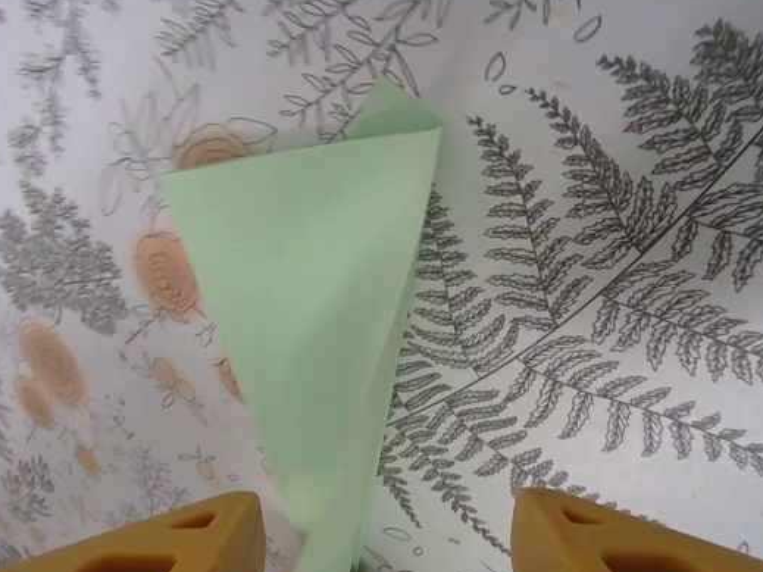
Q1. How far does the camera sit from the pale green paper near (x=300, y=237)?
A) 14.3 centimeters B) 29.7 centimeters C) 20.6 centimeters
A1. A)

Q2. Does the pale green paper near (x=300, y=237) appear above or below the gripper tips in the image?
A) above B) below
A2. A)

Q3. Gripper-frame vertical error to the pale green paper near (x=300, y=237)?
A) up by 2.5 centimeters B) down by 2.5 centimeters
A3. A)

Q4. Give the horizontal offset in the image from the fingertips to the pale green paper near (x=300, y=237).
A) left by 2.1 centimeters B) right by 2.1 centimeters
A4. A)

